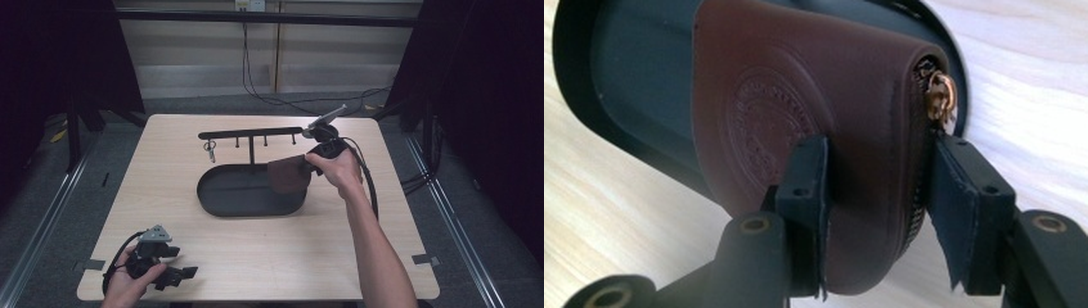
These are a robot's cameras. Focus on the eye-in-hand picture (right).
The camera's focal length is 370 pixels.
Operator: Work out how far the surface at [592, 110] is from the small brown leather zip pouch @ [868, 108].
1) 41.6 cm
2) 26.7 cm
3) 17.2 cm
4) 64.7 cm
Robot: 2
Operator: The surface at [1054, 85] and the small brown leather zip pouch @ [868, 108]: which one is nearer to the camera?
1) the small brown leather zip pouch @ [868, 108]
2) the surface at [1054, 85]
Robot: 1
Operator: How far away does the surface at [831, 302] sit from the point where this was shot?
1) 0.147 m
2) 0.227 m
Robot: 2
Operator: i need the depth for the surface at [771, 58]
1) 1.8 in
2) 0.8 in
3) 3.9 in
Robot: 3
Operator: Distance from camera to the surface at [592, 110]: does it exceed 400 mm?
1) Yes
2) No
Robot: 2
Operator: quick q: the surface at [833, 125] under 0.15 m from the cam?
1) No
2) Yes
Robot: 2
